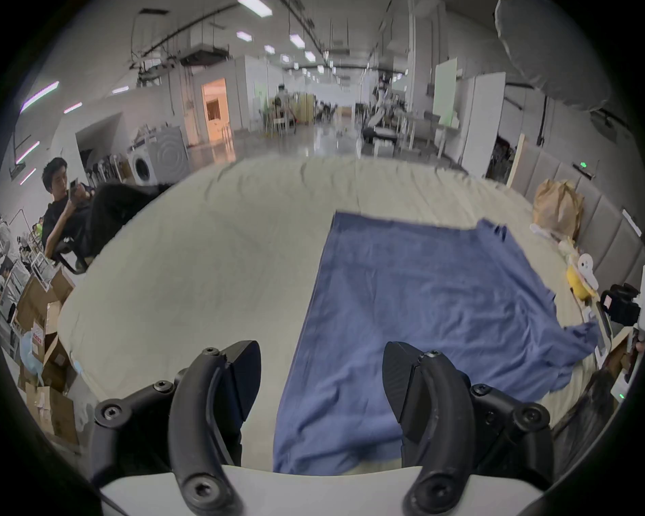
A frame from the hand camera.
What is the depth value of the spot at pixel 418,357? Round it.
8 cm.

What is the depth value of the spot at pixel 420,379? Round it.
7 cm.

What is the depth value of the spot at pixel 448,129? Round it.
288 cm.

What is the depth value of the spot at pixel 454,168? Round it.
263 cm.

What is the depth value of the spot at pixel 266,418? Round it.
16 cm.

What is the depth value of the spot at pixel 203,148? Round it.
449 cm.

